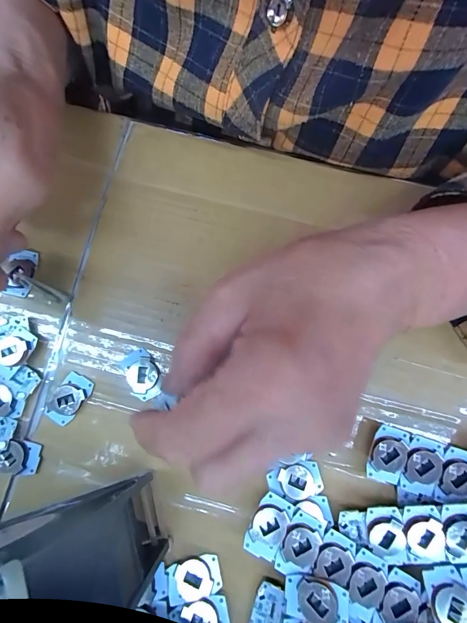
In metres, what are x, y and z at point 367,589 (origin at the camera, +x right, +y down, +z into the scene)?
(0.067, 0.137, 0.163)

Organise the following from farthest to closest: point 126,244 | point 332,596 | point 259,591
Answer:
point 126,244
point 259,591
point 332,596

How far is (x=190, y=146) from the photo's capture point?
0.228 m

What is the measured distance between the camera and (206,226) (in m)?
0.216

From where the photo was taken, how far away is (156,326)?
20.7 cm

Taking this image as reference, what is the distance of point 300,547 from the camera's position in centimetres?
16.8

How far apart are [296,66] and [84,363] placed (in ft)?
0.671

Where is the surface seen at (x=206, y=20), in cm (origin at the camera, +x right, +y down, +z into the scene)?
(-1.4, -15.7, 17.8)

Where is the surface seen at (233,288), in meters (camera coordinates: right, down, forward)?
(0.000, -0.010, 0.140)

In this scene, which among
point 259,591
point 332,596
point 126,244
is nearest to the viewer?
point 332,596

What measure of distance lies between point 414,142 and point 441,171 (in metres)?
0.043

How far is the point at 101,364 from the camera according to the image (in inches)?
7.98

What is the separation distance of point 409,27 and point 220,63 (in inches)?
3.72

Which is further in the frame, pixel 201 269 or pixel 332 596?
pixel 201 269

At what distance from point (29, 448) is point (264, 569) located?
0.150 metres

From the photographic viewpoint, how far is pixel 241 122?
0.626ft

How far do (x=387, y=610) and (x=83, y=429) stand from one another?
18.4cm

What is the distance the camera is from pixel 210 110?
19.6cm

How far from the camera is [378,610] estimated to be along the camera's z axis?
0.163 meters

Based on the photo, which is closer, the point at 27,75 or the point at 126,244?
the point at 27,75

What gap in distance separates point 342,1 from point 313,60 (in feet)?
0.077

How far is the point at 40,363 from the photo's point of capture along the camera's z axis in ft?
0.668
